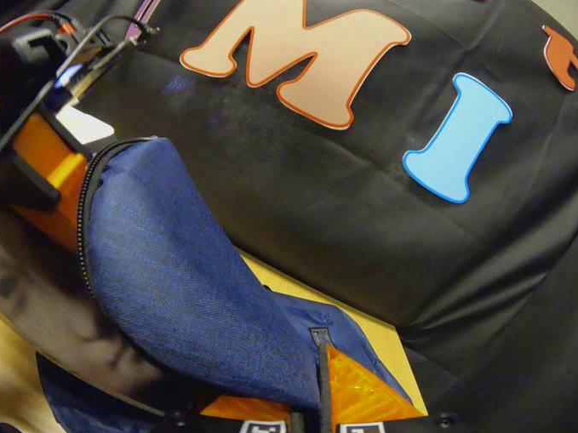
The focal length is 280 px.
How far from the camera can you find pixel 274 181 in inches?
21.37

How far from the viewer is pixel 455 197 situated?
506 millimetres

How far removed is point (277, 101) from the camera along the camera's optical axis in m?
0.488

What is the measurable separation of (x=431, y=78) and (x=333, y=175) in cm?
32.0

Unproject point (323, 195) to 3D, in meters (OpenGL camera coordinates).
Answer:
(0.069, 0.048, -0.538)

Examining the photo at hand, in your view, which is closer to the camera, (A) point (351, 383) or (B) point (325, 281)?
(A) point (351, 383)

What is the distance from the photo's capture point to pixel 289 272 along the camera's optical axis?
611mm

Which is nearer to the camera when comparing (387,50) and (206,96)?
(387,50)

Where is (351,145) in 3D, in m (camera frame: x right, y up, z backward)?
(0.117, 0.156, -0.501)

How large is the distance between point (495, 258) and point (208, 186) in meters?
0.718

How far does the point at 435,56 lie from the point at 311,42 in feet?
0.856

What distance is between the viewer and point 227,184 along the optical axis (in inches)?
21.97

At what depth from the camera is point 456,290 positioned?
583 millimetres

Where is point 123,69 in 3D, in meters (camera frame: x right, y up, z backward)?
(-0.413, 0.409, -0.477)

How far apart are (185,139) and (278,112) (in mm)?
208

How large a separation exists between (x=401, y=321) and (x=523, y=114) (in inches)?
27.63

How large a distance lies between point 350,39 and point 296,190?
0.370 metres

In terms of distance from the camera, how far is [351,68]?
0.445m

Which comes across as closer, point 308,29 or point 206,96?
point 308,29

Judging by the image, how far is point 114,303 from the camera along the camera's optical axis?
0.244 feet

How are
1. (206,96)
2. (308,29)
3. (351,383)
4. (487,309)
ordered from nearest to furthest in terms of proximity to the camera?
(351,383) < (308,29) < (206,96) < (487,309)

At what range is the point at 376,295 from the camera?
23.82 inches

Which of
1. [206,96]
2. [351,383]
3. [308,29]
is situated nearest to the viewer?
[351,383]
